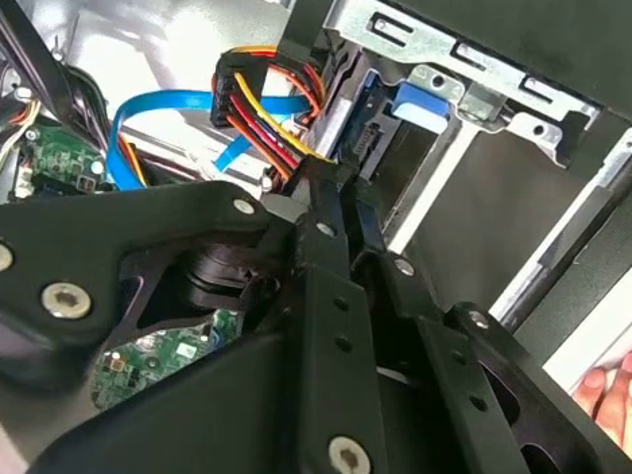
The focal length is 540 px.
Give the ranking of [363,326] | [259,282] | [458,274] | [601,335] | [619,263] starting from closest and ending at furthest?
[363,326] → [259,282] → [619,263] → [458,274] → [601,335]

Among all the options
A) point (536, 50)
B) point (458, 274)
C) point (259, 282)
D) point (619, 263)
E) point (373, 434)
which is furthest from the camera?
point (458, 274)

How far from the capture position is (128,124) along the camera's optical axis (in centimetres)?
32.9

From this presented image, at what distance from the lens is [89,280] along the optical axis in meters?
0.08

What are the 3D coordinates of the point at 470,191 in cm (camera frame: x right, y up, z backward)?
(8.3, 2.4, -28.9)

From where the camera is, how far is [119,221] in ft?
0.30

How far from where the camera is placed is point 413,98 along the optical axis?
160mm

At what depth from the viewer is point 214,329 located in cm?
38.0

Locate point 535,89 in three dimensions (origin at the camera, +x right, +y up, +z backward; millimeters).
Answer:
(62, 41, -150)

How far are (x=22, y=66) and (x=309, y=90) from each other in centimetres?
10.8

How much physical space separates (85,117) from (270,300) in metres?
0.17

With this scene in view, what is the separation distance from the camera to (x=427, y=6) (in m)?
0.14

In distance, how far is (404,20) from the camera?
14.1 cm

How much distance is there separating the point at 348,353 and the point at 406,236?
112 mm

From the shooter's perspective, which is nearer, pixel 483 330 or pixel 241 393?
pixel 241 393

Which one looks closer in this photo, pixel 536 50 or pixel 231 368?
pixel 231 368

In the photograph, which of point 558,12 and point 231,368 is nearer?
point 231,368

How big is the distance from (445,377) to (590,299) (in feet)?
0.37

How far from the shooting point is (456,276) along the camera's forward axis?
0.27m

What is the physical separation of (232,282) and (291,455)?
2.21 inches

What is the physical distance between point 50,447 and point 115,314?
2.0 centimetres

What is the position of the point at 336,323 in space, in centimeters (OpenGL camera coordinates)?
(0.3, -1.4, -8.9)

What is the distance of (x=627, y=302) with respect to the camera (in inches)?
15.74
